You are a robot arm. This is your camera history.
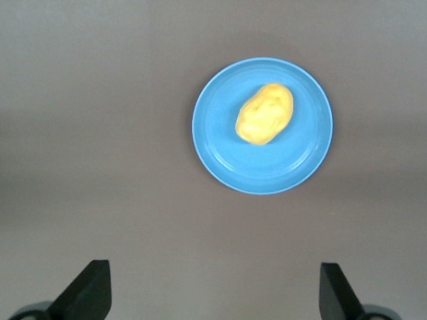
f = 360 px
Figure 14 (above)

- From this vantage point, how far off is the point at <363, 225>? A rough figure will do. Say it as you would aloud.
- twenty-two inches
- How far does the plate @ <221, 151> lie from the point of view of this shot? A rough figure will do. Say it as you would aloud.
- twenty-one inches
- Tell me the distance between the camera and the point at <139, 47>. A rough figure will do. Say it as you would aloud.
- twenty inches
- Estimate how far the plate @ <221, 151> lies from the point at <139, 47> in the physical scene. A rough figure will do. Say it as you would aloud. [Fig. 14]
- seven inches
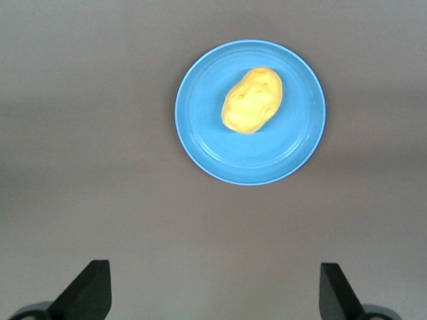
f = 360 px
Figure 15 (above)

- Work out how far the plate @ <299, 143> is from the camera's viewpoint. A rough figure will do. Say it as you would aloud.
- nineteen inches
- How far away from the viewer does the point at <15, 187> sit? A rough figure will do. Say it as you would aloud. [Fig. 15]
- twenty-two inches
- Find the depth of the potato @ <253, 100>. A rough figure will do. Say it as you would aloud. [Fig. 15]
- seventeen inches
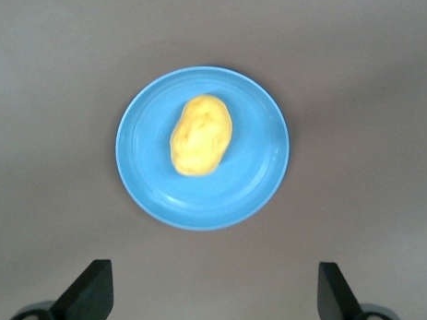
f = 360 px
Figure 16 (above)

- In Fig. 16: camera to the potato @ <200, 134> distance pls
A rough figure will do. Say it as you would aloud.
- fifteen inches
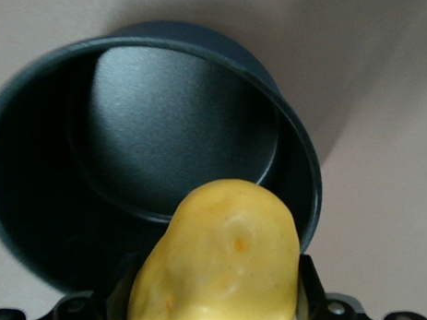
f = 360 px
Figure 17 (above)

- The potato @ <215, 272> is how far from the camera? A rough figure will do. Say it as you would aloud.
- five inches
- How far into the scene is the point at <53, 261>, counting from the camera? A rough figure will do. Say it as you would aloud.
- eight inches
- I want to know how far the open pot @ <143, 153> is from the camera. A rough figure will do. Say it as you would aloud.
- ten inches
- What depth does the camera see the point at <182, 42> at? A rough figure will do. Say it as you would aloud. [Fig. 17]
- five inches
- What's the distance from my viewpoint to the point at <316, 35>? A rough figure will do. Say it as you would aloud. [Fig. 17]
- nine inches
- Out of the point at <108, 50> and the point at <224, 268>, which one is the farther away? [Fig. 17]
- the point at <108, 50>
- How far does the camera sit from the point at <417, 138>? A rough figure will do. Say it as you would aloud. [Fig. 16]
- eighteen inches
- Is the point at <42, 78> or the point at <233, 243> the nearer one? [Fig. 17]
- the point at <233, 243>
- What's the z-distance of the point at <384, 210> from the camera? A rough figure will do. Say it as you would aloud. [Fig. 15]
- twenty-one inches
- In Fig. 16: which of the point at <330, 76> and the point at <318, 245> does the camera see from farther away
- the point at <318, 245>
